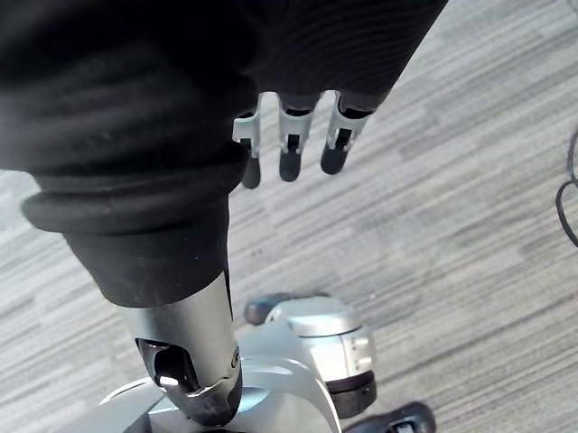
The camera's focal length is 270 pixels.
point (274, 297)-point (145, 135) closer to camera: point (145, 135)
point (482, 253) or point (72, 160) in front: point (72, 160)
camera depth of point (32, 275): 70.7 cm
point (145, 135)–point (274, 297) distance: 56.4 cm
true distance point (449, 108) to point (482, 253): 32.4 cm
